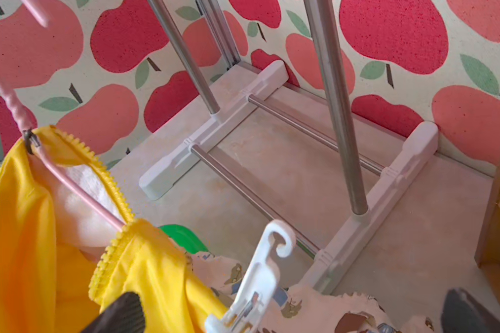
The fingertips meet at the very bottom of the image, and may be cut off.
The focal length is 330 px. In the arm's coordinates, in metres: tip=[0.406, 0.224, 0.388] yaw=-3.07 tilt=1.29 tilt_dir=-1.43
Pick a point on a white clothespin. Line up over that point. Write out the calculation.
White clothespin: pixel (232, 331)
Where the gripper would land: below the image
Offset right in the image: about -0.037 m
Offset up in the image: about 0.012 m
Image right, in the arm's axes = (cos(yaw), sin(yaw)) = (cos(-3.07), sin(-3.07)) = (-0.997, -0.072)
Image up, in the arm's axes = (-sin(yaw), cos(yaw)) = (0.072, -0.997)
Move = offset right * image right + offset up * image up = -0.037 * (-0.997, -0.072) + 0.012 * (0.072, -0.997) = (0.038, -0.009) m
Goal = tip + move = (0.406, 0.224) + (0.038, -0.009) = (0.444, 0.215) m
Length of the move = sqrt(0.038^2 + (-0.009)^2) = 0.039 m
Lined up before the move (within 0.02 m)? 0.039 >= 0.02, so no
